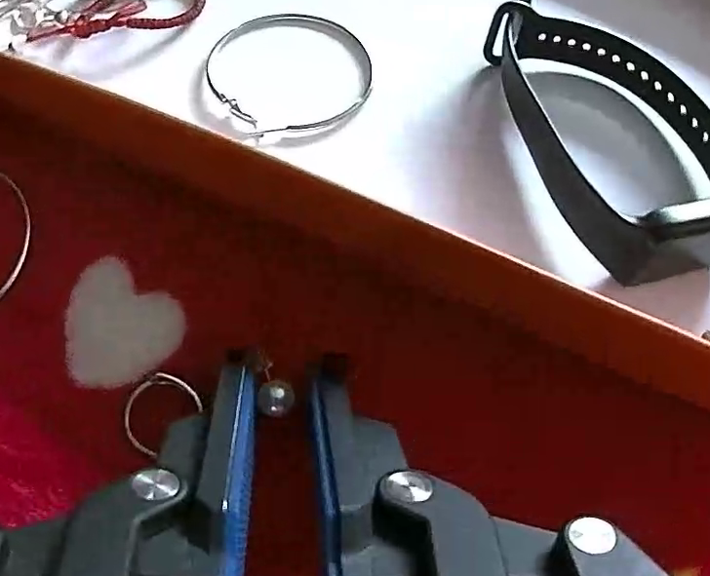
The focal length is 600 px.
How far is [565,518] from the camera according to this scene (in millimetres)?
123

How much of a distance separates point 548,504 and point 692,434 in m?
0.04

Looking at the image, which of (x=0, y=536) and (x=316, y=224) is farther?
(x=316, y=224)

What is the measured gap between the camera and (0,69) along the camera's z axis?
12.9cm

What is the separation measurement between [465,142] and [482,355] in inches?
2.36

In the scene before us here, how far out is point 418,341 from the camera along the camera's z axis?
137 millimetres

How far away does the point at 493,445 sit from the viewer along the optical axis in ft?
0.42

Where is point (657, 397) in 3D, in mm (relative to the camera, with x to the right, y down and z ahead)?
(77, 29, 136)

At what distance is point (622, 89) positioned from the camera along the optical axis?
0.584ft

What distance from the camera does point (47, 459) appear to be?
11.6 cm

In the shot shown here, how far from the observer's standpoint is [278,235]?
144mm

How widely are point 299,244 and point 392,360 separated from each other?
3.6 cm

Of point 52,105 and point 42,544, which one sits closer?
point 42,544

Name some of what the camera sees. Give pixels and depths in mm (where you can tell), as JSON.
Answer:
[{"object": "small pearl-like bead", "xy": [275, 396], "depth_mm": 123}, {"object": "small ring earring", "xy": [162, 409]}]

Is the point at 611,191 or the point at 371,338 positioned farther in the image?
the point at 611,191

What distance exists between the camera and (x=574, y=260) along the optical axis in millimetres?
148

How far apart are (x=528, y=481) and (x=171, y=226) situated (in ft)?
0.34

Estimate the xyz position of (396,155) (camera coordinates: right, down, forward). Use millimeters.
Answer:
(11, -35, 157)
